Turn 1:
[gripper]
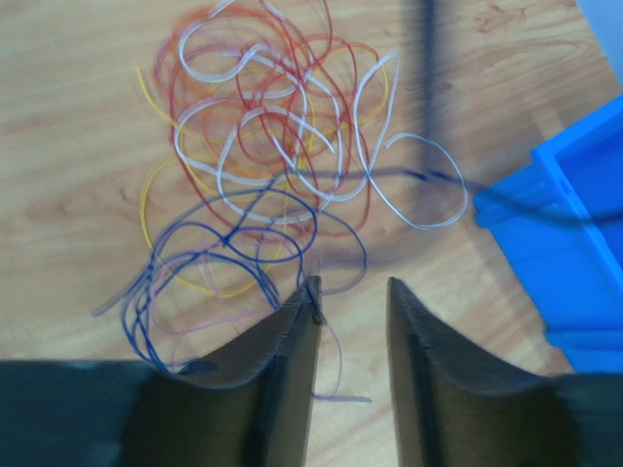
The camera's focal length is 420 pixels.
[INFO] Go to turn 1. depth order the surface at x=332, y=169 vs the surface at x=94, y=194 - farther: The surface at x=332, y=169.
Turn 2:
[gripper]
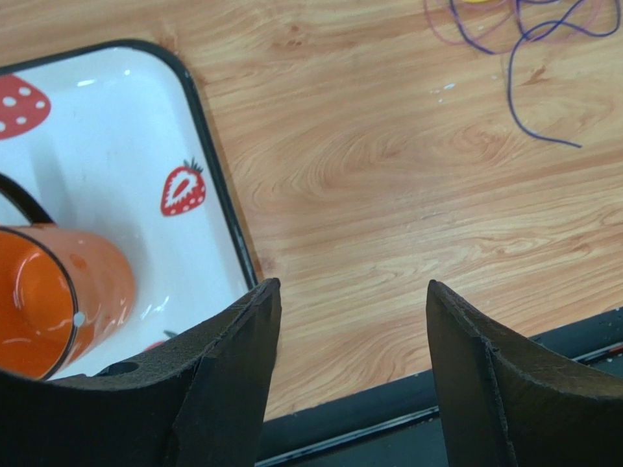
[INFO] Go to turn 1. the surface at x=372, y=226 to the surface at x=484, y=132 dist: 17.4 centimetres.
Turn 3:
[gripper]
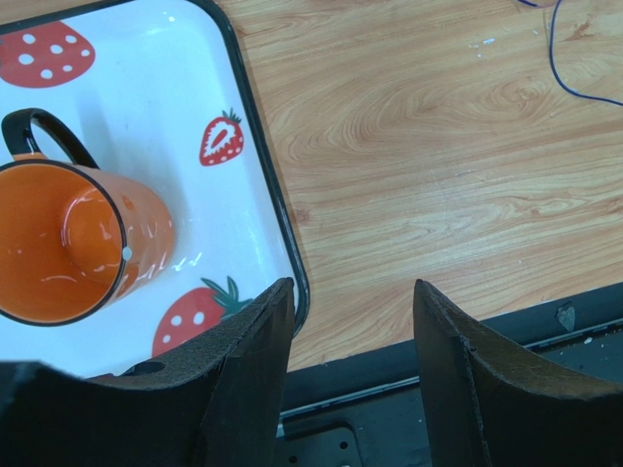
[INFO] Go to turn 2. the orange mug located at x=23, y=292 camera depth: 30.5 centimetres.
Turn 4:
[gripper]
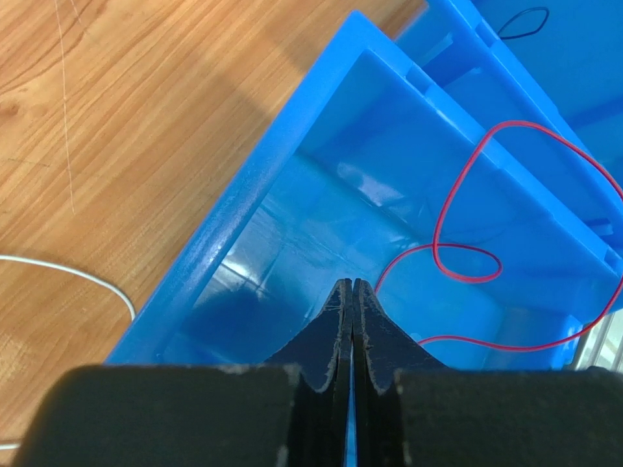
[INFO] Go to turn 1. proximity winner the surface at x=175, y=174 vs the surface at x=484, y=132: The surface at x=175, y=174.
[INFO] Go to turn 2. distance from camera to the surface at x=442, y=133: 32.2 centimetres.
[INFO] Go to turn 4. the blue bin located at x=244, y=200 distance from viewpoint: 13.7 centimetres.
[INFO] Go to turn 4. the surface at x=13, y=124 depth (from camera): 21.6 centimetres.
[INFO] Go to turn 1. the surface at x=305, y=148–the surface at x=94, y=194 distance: 16.9 centimetres.
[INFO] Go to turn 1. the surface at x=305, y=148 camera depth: 37.6 centimetres.
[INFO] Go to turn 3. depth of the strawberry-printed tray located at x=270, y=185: 30.9 centimetres.
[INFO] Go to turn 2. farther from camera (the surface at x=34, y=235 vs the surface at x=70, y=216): The surface at x=70, y=216.
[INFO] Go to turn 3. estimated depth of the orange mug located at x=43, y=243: 29.5 centimetres.
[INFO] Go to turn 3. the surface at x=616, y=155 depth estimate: 31.3 centimetres.
